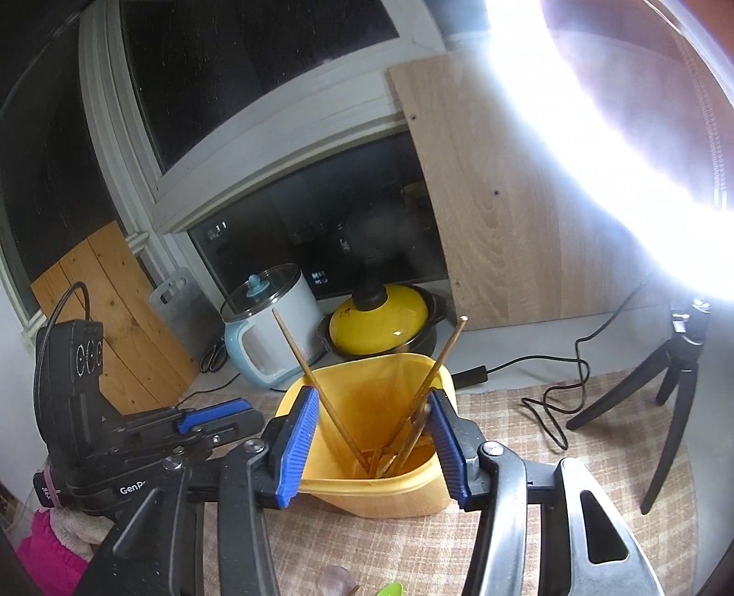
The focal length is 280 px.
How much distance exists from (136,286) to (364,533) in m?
0.67

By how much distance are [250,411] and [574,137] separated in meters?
0.46

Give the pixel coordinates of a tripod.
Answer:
[681,416]

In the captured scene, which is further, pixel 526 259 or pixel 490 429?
pixel 526 259

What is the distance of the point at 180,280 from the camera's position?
61.0cm

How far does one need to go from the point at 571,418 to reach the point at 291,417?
0.31 metres

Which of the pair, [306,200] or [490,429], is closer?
[490,429]

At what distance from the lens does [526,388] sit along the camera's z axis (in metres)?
0.31

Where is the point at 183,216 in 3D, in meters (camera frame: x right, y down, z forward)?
(-0.423, -0.233, 0.507)

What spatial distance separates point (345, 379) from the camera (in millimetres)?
251

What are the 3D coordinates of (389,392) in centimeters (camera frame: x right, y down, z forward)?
(1.8, 6.8, 25.3)

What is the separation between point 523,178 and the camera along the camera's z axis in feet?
0.96

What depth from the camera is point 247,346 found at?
0.42 m

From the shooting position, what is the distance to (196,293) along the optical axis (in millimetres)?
649

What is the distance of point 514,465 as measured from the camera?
0.07 meters

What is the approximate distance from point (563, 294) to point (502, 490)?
0.40 metres

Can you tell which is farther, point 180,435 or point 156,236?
point 156,236

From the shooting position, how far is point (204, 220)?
1.890 feet
